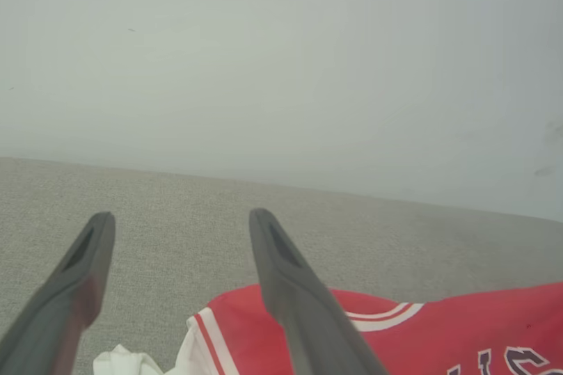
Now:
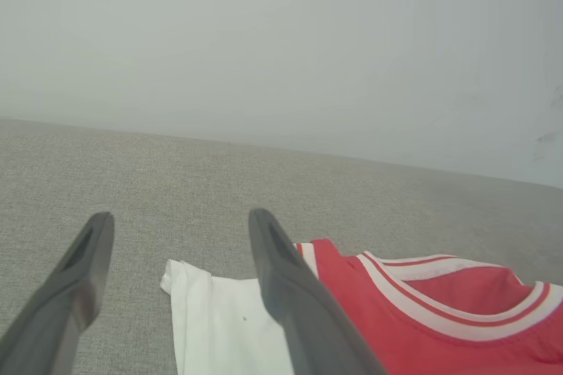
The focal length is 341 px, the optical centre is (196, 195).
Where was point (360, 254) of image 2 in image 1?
[357, 290]
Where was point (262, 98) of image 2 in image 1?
[265, 137]
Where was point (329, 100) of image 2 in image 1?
[329, 138]
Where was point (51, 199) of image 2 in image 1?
[72, 237]
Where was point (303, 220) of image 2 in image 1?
[304, 256]
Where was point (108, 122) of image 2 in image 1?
[120, 160]
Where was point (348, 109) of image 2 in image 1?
[347, 147]
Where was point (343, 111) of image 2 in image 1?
[343, 149]
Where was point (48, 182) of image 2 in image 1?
[68, 221]
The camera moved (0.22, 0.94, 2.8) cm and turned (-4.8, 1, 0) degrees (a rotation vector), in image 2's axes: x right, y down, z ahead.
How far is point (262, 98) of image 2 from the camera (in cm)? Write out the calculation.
In image 1: (265, 137)
Lens distortion: small
Without the rotation = (265, 137) rotated by (4.8, -1, 0) degrees = (260, 107)
Shift in y = 107 − 98 = 9 px, too small to triangulate
Depth by eye ≈ 60.1 cm
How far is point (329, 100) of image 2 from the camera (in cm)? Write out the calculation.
In image 1: (329, 138)
Lens distortion: small
Without the rotation = (329, 138) rotated by (4.8, -1, 0) degrees = (324, 109)
Shift in y = 109 − 100 = 9 px, too small to triangulate
Depth by eye ≈ 60.4 cm
